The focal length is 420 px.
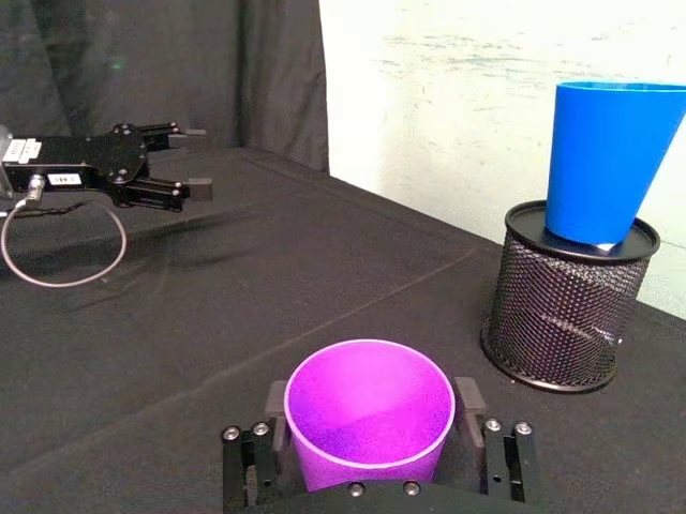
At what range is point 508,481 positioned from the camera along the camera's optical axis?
121 millimetres

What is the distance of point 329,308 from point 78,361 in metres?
0.187

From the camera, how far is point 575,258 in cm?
22.3

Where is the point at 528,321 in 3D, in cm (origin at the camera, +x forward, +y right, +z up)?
(25.9, 11.5, -4.0)

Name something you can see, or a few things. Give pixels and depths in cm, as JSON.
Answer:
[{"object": "purple cup", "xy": [368, 412], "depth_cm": 17.3}]

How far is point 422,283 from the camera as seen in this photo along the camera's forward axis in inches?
15.24

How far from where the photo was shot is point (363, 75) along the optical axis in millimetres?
975

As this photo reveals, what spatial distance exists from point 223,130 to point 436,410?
0.796 m

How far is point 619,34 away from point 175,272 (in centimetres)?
61.2

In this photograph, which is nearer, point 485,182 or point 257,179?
point 257,179

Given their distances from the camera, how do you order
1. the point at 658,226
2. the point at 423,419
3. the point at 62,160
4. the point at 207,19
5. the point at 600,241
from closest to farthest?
1. the point at 423,419
2. the point at 600,241
3. the point at 62,160
4. the point at 658,226
5. the point at 207,19

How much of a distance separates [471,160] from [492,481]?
0.740 meters

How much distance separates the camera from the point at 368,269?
0.411 meters

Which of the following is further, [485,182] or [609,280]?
[485,182]

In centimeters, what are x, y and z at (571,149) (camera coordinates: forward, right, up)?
(22.1, 12.1, 5.7)

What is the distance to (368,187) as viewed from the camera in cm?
109.4

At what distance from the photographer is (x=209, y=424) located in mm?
247

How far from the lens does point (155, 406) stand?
0.259 m
